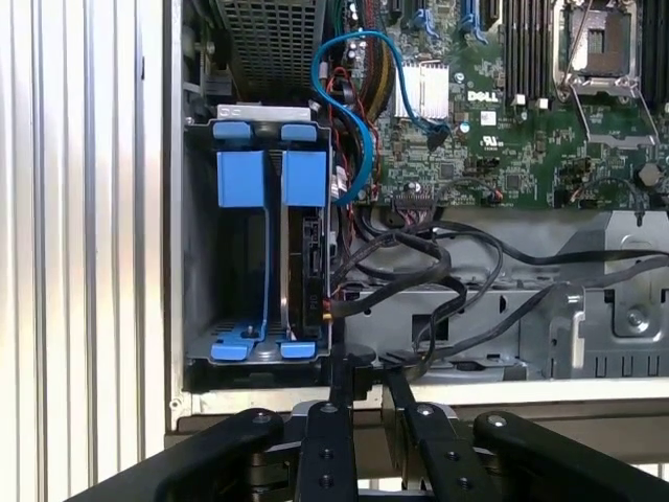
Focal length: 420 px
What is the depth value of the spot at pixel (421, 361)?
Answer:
About 24.2 cm from the camera.
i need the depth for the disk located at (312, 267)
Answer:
The depth is 20.4 cm.
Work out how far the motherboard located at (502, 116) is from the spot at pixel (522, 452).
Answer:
I'd say 31.5 cm.
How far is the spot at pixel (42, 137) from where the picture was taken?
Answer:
I'd say 32.6 cm.
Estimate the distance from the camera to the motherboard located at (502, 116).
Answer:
It's roughly 34.6 cm from the lens.
